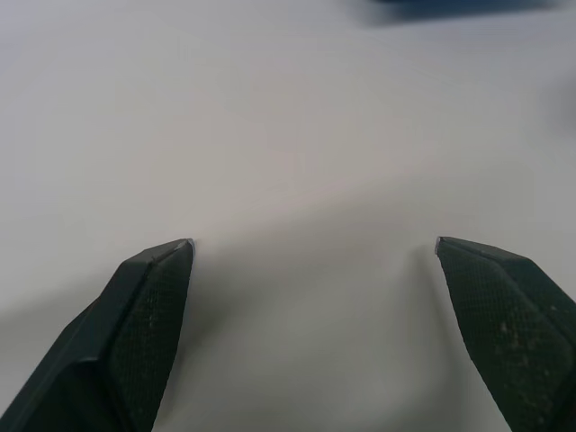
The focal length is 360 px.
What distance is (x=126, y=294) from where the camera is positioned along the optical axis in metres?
0.066

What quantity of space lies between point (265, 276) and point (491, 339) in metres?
0.060

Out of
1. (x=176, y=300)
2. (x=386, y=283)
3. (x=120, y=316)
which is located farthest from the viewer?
(x=386, y=283)

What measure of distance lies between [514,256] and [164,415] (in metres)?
0.088

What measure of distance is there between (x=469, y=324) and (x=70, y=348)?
8.2 cm

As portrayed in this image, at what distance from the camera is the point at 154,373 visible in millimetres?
71

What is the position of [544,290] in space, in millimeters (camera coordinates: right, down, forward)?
(48, 14, 65)

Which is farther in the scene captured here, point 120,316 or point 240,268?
point 240,268

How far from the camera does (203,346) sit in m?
0.093

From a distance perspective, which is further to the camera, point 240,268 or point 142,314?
point 240,268

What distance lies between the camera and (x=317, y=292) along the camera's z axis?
0.105 m

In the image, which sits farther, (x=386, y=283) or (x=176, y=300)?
(x=386, y=283)

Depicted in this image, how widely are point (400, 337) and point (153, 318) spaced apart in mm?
67

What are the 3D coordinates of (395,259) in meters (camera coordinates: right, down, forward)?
(0.034, 0.013, 0.113)

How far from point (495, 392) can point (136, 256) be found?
0.270 ft

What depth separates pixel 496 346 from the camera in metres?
0.072

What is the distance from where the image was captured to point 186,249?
9.5 cm

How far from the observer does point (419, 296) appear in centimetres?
10.7

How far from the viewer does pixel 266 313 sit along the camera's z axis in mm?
100

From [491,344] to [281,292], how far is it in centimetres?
5.4

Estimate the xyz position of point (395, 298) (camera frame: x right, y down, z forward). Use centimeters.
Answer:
(3.2, 2.4, 10.6)

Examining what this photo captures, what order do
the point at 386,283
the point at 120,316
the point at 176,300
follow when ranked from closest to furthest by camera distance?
the point at 120,316 → the point at 176,300 → the point at 386,283

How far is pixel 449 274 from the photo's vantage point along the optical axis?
0.093 meters
